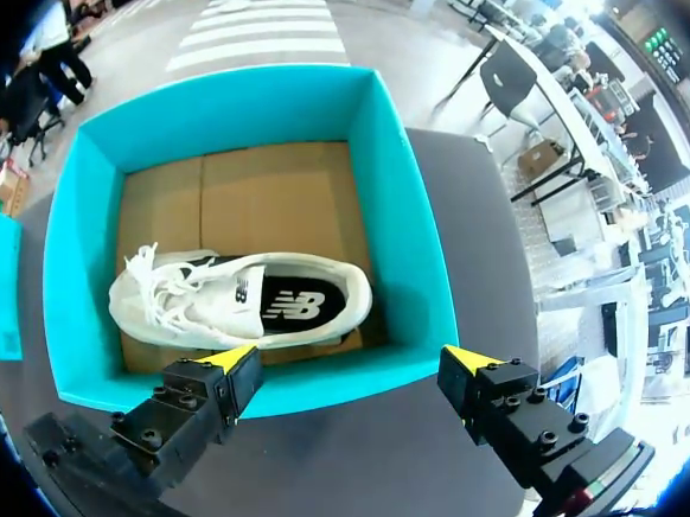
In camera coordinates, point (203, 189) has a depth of 28.3 centimetres.
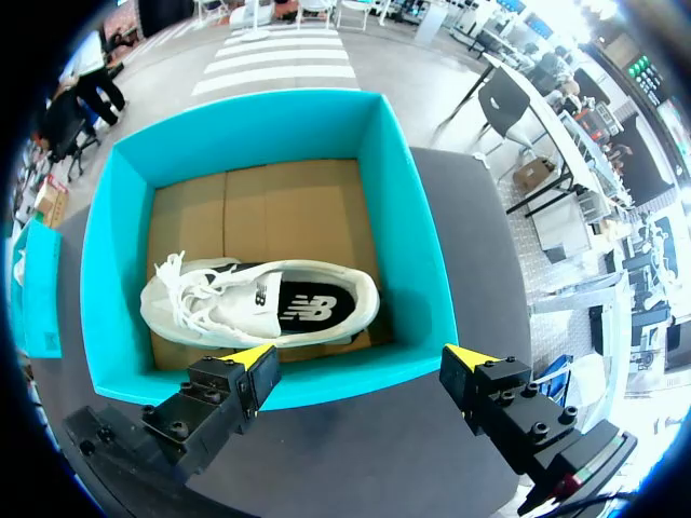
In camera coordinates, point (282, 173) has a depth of 30.7 centimetres.
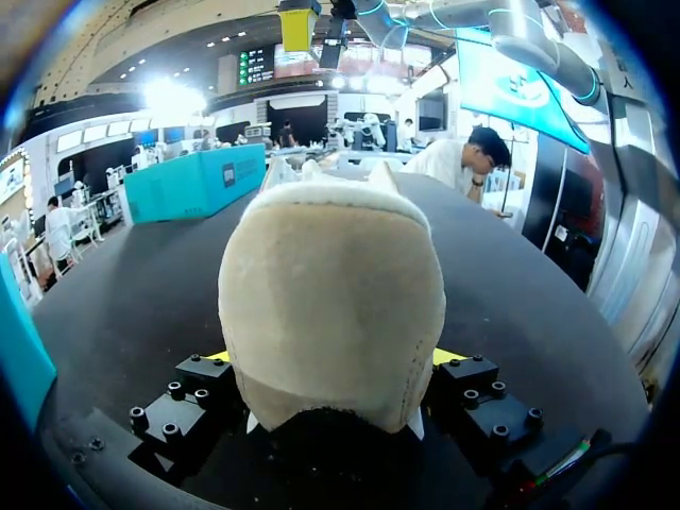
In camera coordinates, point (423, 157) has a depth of 106.4 centimetres.
